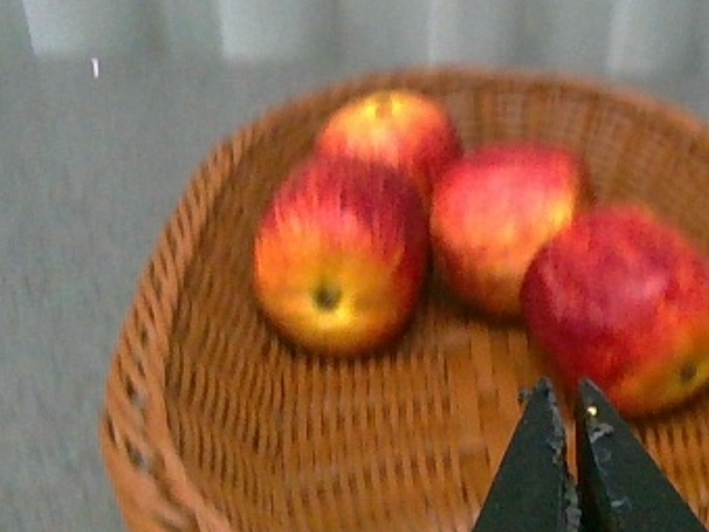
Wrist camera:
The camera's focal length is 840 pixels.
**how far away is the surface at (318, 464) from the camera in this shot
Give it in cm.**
28.2cm

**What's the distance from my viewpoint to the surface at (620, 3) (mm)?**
610mm

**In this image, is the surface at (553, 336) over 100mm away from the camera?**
Yes

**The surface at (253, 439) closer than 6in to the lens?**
No

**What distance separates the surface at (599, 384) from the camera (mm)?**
268mm

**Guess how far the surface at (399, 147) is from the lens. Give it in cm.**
35.2cm

